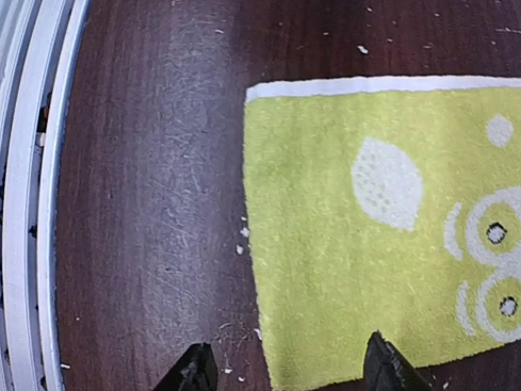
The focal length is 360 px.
* **TCP to the towel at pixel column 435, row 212 along tool axis:** 6.5cm
* **the towel side relative to gripper (left/right):** right
* **Fingers up or down in cam image for the towel:** up
